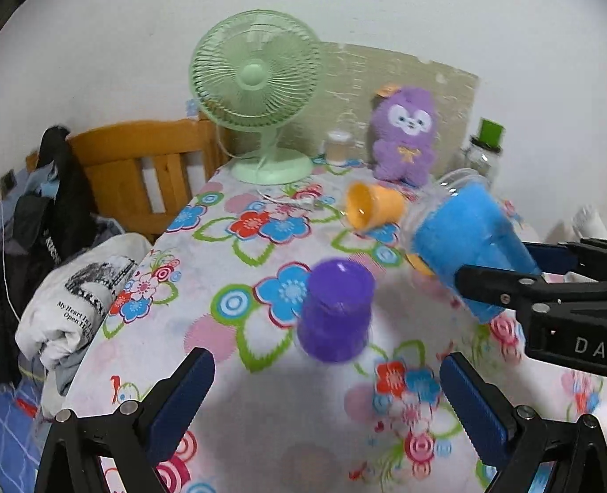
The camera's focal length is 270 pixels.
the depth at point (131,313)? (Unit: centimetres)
26.4
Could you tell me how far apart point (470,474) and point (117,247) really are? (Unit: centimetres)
73.7
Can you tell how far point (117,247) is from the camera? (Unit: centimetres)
54.0
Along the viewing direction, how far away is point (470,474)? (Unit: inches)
5.2
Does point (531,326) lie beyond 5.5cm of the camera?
Yes.
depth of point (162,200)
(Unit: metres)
0.740
